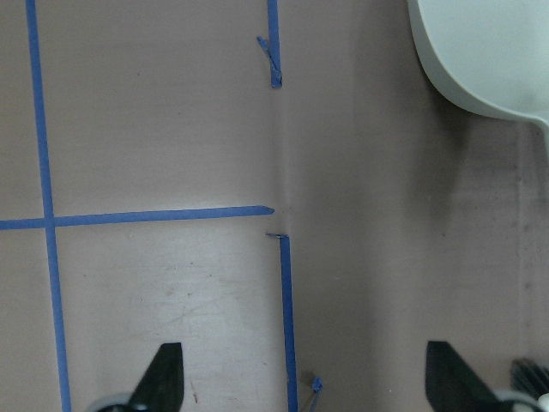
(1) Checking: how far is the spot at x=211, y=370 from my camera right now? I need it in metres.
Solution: Somewhere near 0.417 metres.
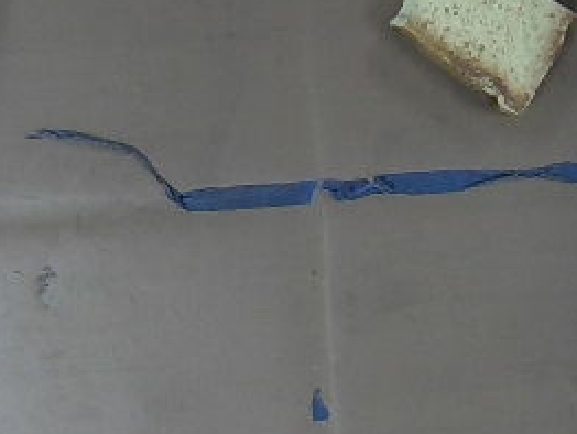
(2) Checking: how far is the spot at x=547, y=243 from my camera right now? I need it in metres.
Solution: Somewhere near 0.449 metres.
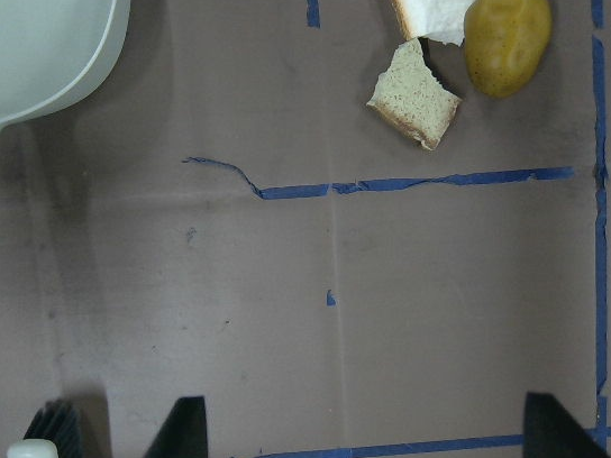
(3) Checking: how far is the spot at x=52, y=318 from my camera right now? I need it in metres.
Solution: Somewhere near 0.465 metres.
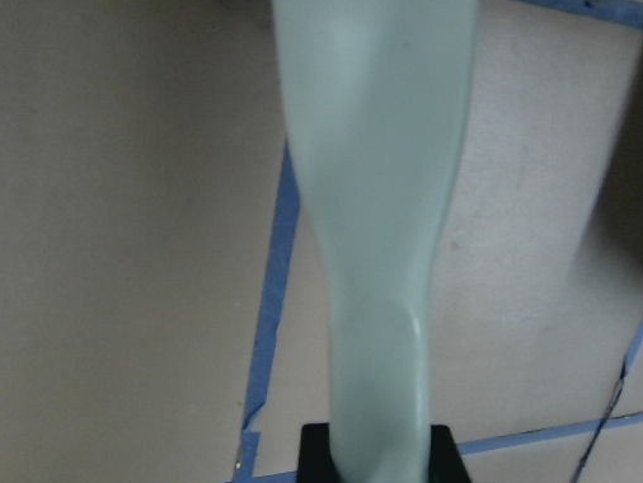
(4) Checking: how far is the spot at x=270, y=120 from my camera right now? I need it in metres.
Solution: Somewhere near 0.211 metres.
